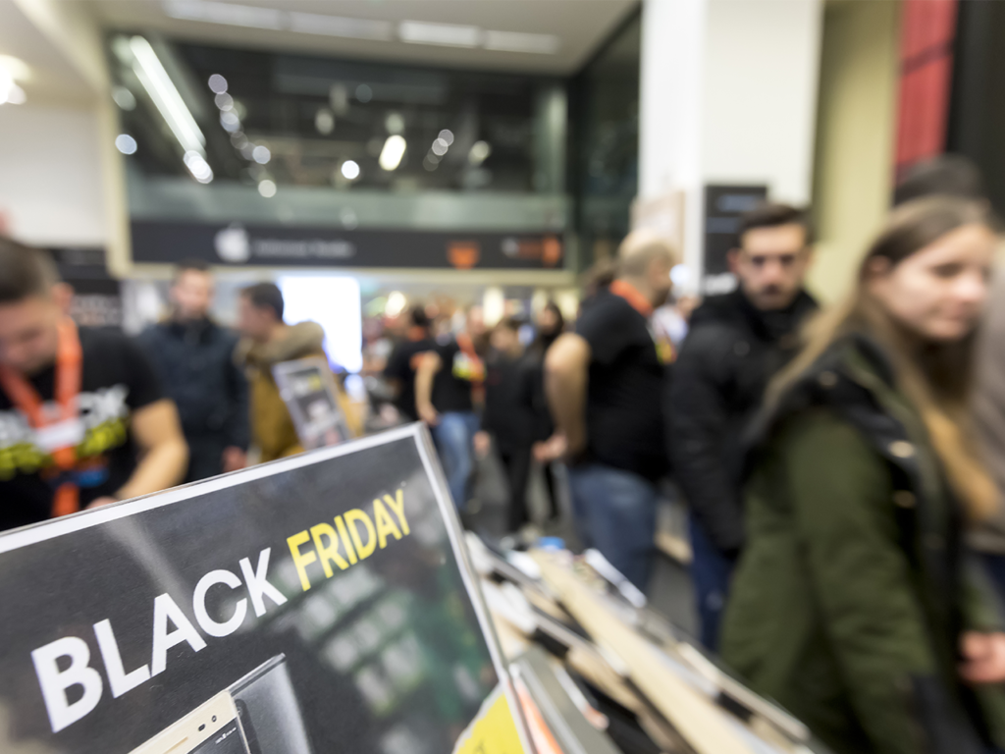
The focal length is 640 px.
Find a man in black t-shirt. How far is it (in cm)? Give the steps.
Pixel: (617, 406)
Opposite edges: (611, 563), (635, 232)
Size in pixels = sqrt((635 - 611)^2 + (563 - 232)^2) = 332 px
Real size: about 112.0 cm
Distance = focal length * real size / size in pixels = 640 * 112.0 / 332 = 215.9 cm
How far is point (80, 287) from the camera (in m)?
3.165
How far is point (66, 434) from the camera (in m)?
1.354
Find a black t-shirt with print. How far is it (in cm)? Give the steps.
Pixel: (622, 389)
Opposite edges: (606, 291), (638, 473)
Size in pixels = sqrt((638 - 606)^2 + (473 - 291)^2) = 185 px
Real size: about 62.2 cm
Distance = focal length * real size / size in pixels = 640 * 62.2 / 185 = 215.2 cm
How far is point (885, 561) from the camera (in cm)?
118.7
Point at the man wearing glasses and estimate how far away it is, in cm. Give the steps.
Pixel: (734, 388)
Opposite edges: (704, 641), (772, 204)
Size in pixels = sqrt((772 - 704)^2 + (641 - 204)^2) = 442 px
Real size: about 128.8 cm
Distance = focal length * real size / size in pixels = 640 * 128.8 / 442 = 186.5 cm
